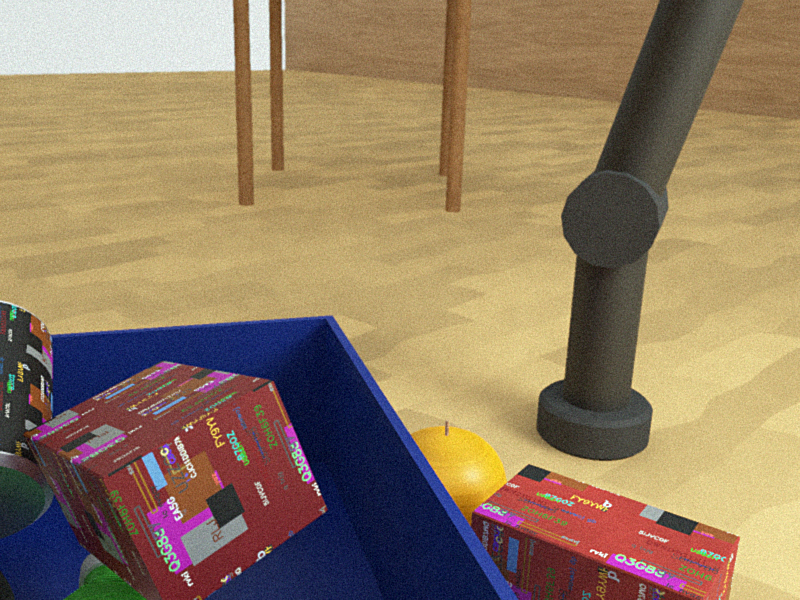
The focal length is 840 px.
Q: Find the distance between the box located at (179, 477) and the camera. [cm]
A: 31.9
Q: Q: distance between the point at (580, 446) and the box located at (179, 477)? [cm]
A: 41.4
Q: Which of the point at (356, 455) or the point at (580, 446) is the shorter distance from the camera?
A: point at (356, 455)
